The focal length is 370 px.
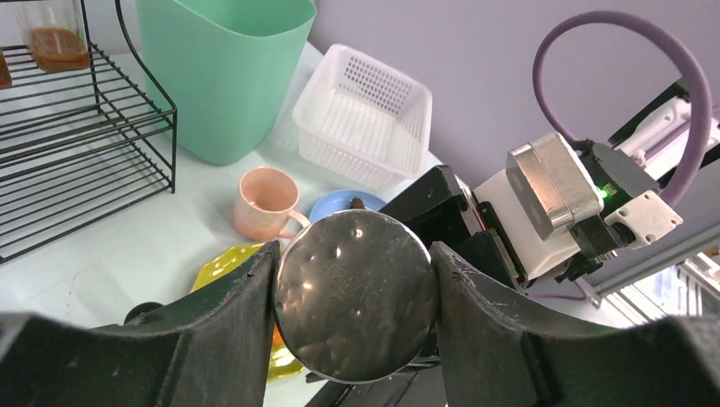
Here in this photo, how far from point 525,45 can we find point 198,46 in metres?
0.62

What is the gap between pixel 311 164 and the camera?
72.2 cm

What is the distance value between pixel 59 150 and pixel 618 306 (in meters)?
1.13

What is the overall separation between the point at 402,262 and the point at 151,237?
1.641ft

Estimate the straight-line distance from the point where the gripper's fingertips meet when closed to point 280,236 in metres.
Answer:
0.45

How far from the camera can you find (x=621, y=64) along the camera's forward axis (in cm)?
66.2

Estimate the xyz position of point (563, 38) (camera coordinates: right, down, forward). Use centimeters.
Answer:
(38.6, -31.9, 69.7)

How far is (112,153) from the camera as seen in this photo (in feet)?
1.85

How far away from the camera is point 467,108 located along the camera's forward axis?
871 millimetres

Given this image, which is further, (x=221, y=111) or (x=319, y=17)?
(x=319, y=17)

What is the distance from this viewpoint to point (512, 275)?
0.19 meters

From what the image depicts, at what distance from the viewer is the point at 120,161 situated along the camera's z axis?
56.1cm

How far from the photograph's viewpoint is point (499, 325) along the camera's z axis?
7.2 centimetres

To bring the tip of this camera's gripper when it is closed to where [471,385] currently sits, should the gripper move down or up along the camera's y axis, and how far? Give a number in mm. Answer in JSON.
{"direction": "down", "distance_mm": 27}

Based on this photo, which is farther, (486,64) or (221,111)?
(486,64)

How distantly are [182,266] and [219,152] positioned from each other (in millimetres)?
201

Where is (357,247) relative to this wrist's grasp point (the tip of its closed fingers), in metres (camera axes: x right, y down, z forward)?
(0.000, -0.005, -0.030)

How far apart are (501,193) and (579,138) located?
2.232 feet

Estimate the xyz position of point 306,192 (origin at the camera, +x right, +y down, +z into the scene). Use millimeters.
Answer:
(-104, -22, 676)

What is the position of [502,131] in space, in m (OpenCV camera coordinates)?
(0.324, -0.168, 0.846)

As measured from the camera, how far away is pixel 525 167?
161 mm

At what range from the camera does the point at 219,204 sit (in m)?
0.59

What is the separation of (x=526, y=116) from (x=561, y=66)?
0.389 feet

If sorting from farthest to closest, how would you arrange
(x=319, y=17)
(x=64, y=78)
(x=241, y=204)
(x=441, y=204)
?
(x=319, y=17) → (x=64, y=78) → (x=241, y=204) → (x=441, y=204)

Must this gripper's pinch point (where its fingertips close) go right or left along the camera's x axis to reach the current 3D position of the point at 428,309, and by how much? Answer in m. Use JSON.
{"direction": "right", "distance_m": 0.022}

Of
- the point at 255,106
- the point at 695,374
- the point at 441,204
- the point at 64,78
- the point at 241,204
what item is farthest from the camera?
the point at 64,78

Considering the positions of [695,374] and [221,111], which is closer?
[695,374]
